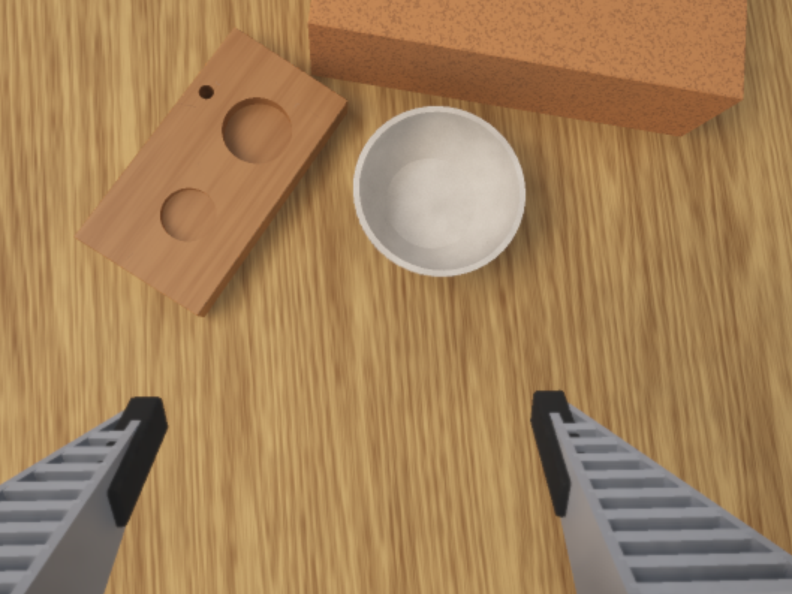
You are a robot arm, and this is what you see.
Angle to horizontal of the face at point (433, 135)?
58°

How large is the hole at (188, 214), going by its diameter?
0.03 meters

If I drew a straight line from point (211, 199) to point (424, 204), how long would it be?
0.12 meters

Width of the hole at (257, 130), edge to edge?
0.04 meters

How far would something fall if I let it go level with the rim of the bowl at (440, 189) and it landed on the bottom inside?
0.03 meters

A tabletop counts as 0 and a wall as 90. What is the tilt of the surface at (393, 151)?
55°

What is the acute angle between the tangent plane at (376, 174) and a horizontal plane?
55°

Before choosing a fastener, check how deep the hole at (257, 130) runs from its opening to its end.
0.01 meters

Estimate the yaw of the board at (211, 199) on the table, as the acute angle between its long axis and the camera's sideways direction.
58°

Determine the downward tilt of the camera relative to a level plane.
83°

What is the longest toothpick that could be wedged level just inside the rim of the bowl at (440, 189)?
0.09 meters

